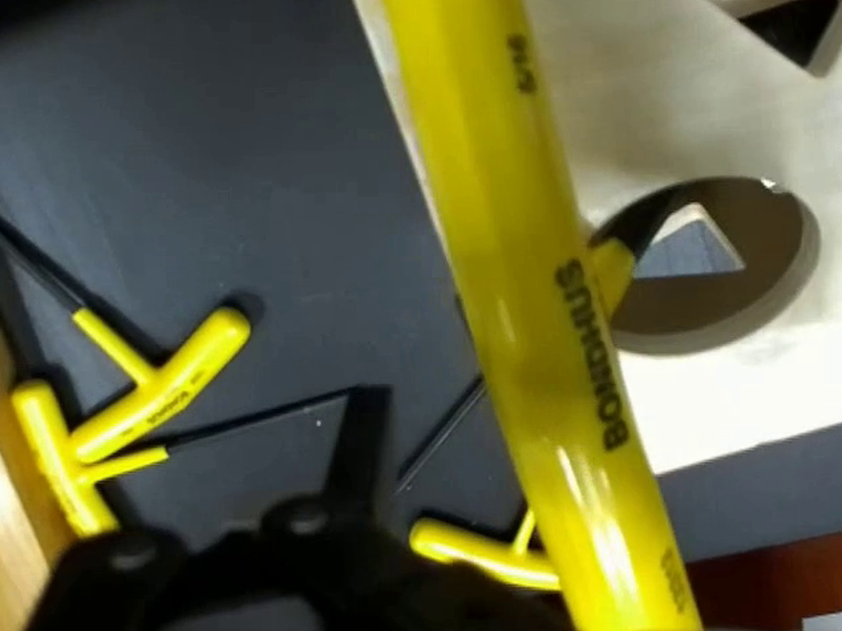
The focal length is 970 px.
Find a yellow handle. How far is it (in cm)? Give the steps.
Position in the image: (531, 294)
Opposite edges: (458, 288), (585, 252)
Size in pixels = √((585 - 458)² + (288 - 252)²) = 132 px
Physical size ≈ 1.8 cm
Distance = focal length × physical size / size in pixels = 970 × 1.8 / 132 = 13.2 cm
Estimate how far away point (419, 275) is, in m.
0.326
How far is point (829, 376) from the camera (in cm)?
18.7
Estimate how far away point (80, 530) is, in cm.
34.6
